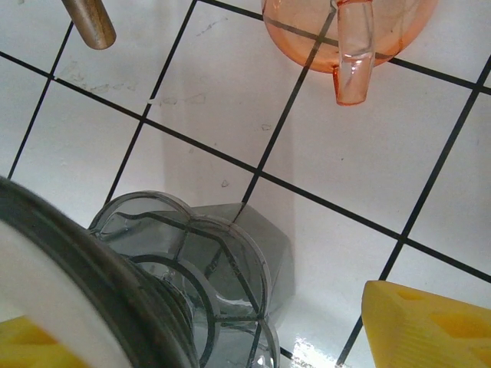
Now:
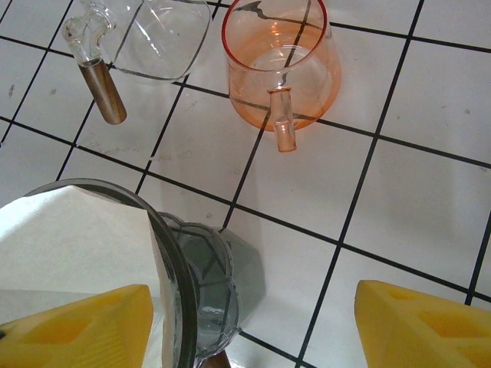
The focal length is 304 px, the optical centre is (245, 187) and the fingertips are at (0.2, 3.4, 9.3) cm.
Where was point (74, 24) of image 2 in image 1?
out of view
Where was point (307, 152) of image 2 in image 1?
[369, 106]
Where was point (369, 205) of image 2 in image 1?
[451, 188]
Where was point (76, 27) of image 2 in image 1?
out of view
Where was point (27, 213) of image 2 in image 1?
out of view
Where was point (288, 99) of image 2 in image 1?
[370, 16]
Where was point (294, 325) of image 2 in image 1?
[328, 336]
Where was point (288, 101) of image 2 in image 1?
[370, 20]
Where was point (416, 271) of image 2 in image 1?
out of view
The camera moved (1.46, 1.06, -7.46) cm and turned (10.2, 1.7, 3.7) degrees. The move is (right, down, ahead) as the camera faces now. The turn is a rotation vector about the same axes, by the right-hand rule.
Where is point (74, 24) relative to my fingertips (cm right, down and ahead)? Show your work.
Match in image 1: out of view, so can't triangulate
Depth by eye ≈ 22.6 cm
Right of the camera ≈ -12.9 cm
Down from the camera ≈ -12.3 cm
From the fingertips = (right, down, depth) - fingertips = (-12.9, -12.3, 22.6) - (0.2, 3.4, 9.3) = (-13.1, -15.7, 13.3) cm
Would the fingertips close on that exact spot? no
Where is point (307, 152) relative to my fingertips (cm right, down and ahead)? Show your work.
Match in image 1: (369, 106)
Lens distortion: small
With the camera's turn undone = (369, 106) rotated by (-10.2, -1.7, -3.7) degrees = (351, 155)
Shift in x = 351 - 307 = 44 px
Pixels from centre = 351 - 245 = 106 px
Depth = (focal length · move right - pixels from centre · move ahead) / shift = (304 · 1.46 - 106 · (-7.46)) / 44 = (443.84 - (-790.76)) / 44 = 1234.6 / 44 = 28.1 cm
Right of the camera = (x - centre x) · depth / focal length = (307 - 245) · 28.1 / 304 = 5.7 cm
Down from the camera = (y - centre y) · depth / focal length = (152 - 187) · 28.1 / 304 = -3.2 cm
From the fingertips = (right, down, depth) - fingertips = (5.7, -3.2, 28.1) - (0.2, 3.4, 9.3) = (5.5, -6.6, 18.8) cm
Would the fingertips close on that exact spot? no
